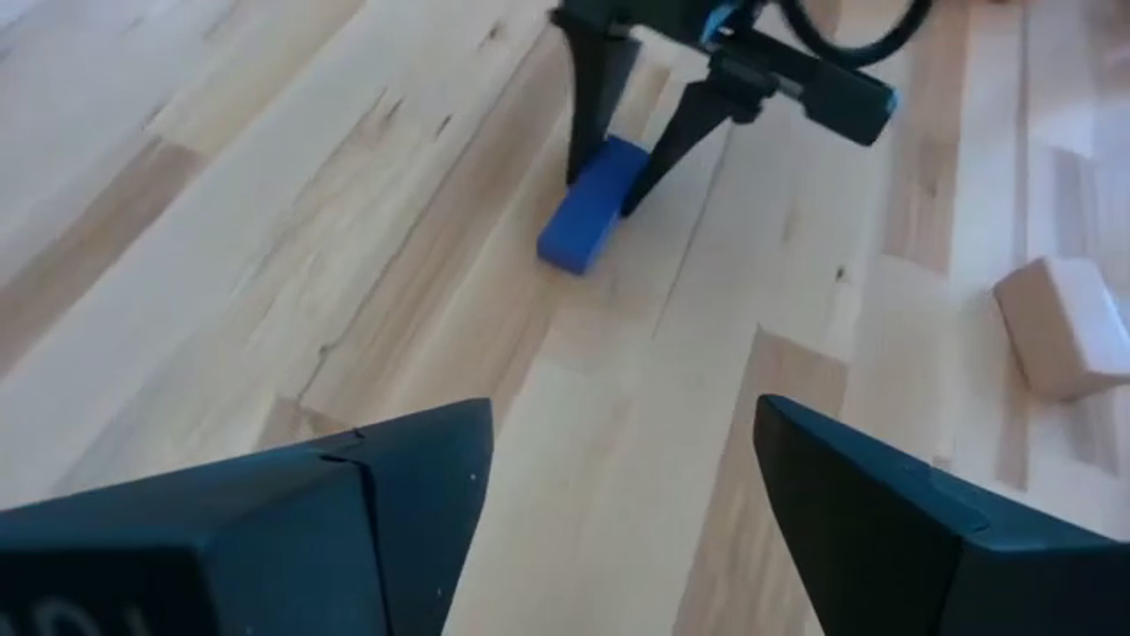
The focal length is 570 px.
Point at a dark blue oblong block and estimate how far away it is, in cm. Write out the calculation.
Position in the image: (578, 230)
Opposite edges: (570, 189), (617, 220)
Apparent size = √((617 − 570)² + (220 − 189)²) = 56 px
Physical size ≈ 2.6 cm
Distance from the camera = focal length × physical size ÷ apparent size = 570 × 2.6 ÷ 56 = 26.5 cm
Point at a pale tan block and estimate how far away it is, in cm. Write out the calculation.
Position in the image: (1053, 297)
Opposite edges: (1041, 260), (1090, 393)
Apparent size = √((1090 − 1041)² + (393 − 260)²) = 142 px
Physical size ≈ 6.6 cm
Distance from the camera = focal length × physical size ÷ apparent size = 570 × 6.6 ÷ 142 = 26.5 cm
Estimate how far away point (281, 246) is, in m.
0.250
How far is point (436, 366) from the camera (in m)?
0.237
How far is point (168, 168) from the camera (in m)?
0.258
